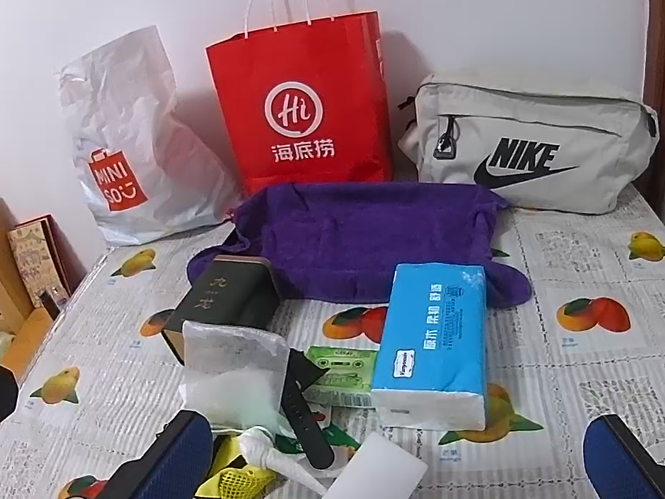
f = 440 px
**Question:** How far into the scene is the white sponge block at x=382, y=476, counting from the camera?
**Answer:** Around 29.1 centimeters

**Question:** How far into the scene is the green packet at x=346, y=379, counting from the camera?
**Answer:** Around 37.4 centimeters

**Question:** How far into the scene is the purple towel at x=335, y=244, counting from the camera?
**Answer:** Around 57.5 centimeters

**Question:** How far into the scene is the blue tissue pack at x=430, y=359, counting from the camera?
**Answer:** Around 34.5 centimeters

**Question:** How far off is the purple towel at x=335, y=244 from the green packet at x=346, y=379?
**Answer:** Around 24.6 centimeters

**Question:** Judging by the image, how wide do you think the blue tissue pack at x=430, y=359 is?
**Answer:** Around 8.6 centimeters

